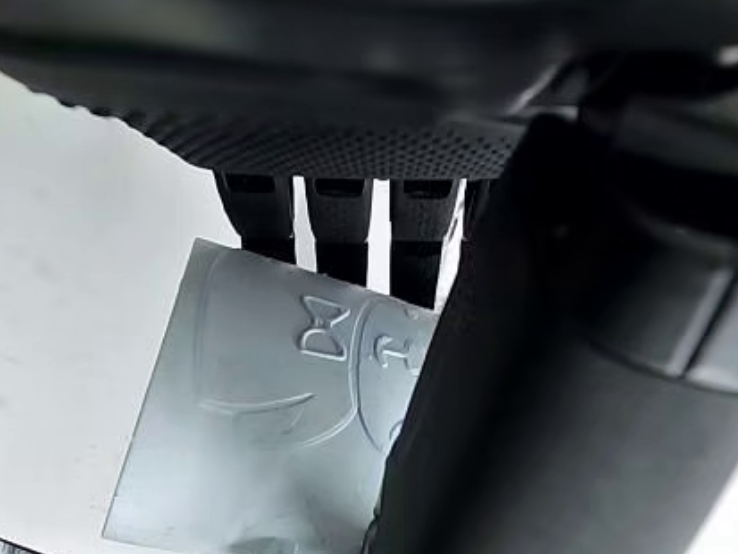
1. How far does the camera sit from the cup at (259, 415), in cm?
Roughly 11.0 centimeters.
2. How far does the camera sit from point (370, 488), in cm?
Roughly 10.9 centimeters.
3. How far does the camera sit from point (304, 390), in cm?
Roughly 11.4 centimeters.
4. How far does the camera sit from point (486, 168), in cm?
Roughly 8.5 centimeters.
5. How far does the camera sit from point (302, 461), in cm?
Roughly 10.9 centimeters.
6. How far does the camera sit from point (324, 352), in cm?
Roughly 11.8 centimeters.
